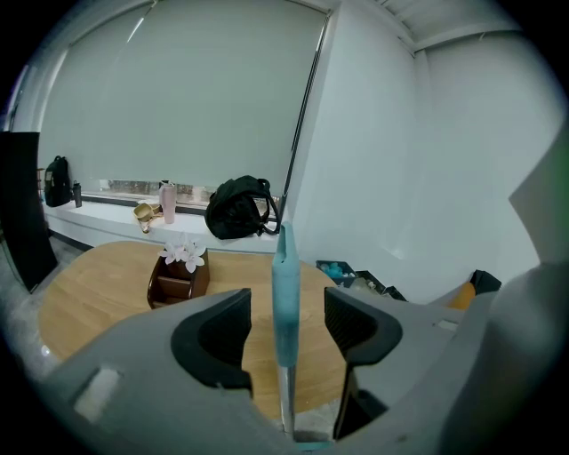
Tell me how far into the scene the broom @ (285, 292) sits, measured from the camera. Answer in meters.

0.077 meters.

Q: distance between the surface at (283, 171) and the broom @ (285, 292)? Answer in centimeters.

94.8 centimeters.

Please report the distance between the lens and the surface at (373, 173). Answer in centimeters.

83.4 centimeters.

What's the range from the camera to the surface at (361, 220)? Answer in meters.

0.958 meters.

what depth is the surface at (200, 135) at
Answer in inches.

26.7 inches.

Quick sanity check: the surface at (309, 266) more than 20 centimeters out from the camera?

Yes.

